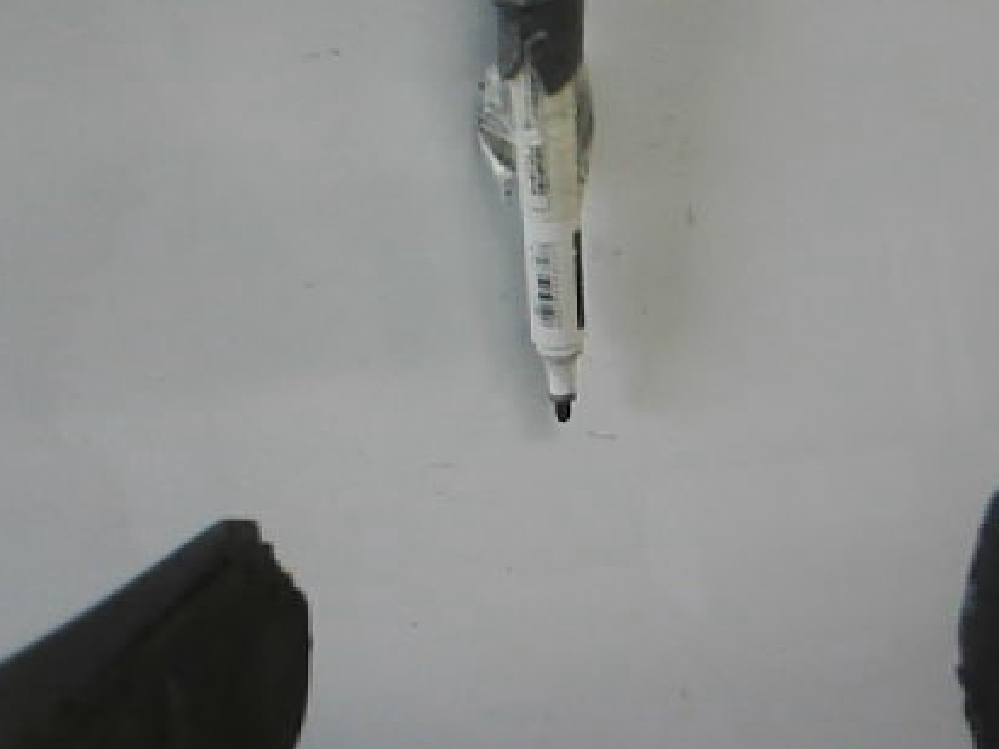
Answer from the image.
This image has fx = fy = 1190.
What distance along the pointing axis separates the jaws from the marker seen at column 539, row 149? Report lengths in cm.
About 18.2 cm.
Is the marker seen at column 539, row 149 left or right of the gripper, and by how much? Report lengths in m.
0.019 m left.
